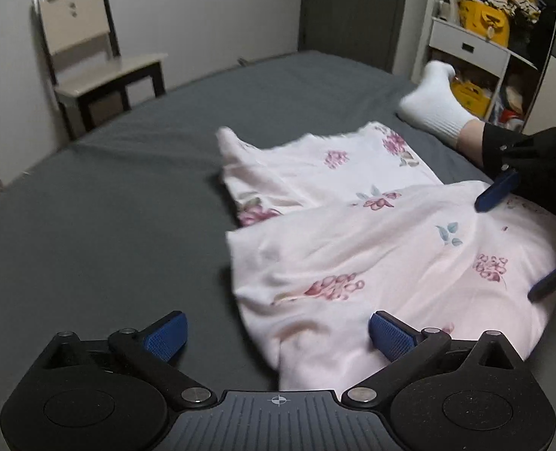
Find a wooden chair and give the pixel. Answer "not visible" if you can't see it.
(97, 70)
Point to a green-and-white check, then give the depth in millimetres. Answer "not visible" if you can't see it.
not visible
